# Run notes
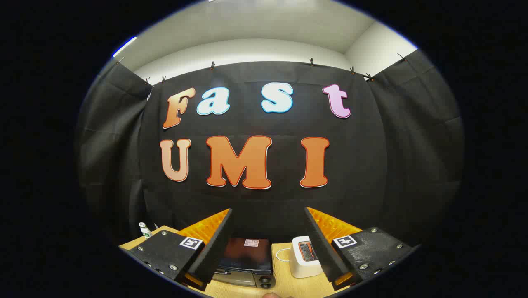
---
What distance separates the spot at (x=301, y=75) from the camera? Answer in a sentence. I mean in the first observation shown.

The camera sees the spot at (x=301, y=75) at a depth of 68.6 cm.

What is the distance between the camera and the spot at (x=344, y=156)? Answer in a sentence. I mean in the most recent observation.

The z-distance from the camera to the spot at (x=344, y=156) is 63.5 cm.

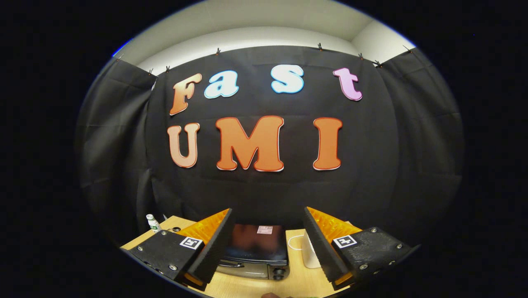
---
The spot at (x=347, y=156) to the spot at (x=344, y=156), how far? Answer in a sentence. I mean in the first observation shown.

The 3D distance between the spot at (x=347, y=156) and the spot at (x=344, y=156) comes to 1.4 cm.

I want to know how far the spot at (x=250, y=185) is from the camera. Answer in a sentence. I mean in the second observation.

The camera is separated from the spot at (x=250, y=185) by 66.2 cm.

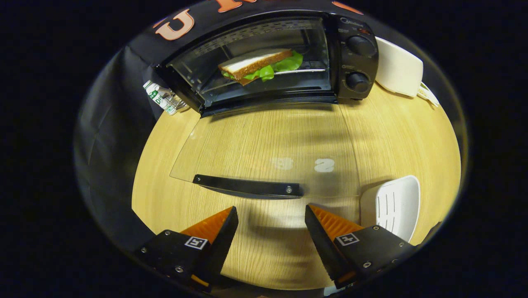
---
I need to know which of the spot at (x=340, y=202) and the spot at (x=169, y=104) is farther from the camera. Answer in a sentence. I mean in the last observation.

Comparing the spot at (x=340, y=202) with the spot at (x=169, y=104), the object at greater depth is the spot at (x=169, y=104).

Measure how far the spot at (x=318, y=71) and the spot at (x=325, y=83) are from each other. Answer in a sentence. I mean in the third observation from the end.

Taking depth into account, the spot at (x=318, y=71) and the spot at (x=325, y=83) are 13.3 cm apart.

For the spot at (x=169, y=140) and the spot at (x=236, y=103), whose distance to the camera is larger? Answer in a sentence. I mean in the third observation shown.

Between the spot at (x=236, y=103) and the spot at (x=169, y=140), the one that lies farther from the camera is the spot at (x=169, y=140).

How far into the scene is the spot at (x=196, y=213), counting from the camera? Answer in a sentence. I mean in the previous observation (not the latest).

Measured from the camera, the spot at (x=196, y=213) is 73.1 cm away.

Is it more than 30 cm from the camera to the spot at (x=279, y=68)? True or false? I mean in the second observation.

True

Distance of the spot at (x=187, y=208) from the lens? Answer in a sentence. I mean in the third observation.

The distance between the lens and the spot at (x=187, y=208) is 19.9 cm.

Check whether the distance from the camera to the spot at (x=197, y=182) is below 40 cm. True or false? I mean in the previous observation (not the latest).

False

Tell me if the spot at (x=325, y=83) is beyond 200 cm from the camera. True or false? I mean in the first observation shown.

False

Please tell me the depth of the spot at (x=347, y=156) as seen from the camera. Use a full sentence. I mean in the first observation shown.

The distance between the camera and the spot at (x=347, y=156) comes out to 63.4 cm.

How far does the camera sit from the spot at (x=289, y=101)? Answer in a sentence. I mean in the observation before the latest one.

The z-distance from the camera to the spot at (x=289, y=101) is 61.4 cm.

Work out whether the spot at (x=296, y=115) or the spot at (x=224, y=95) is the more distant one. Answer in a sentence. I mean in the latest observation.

Of the spot at (x=296, y=115) and the spot at (x=224, y=95), the one farther from the camera is the spot at (x=224, y=95).

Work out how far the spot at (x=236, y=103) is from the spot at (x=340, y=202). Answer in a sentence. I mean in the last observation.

Measured point to point, the spot at (x=236, y=103) and the spot at (x=340, y=202) are 24.2 cm apart.

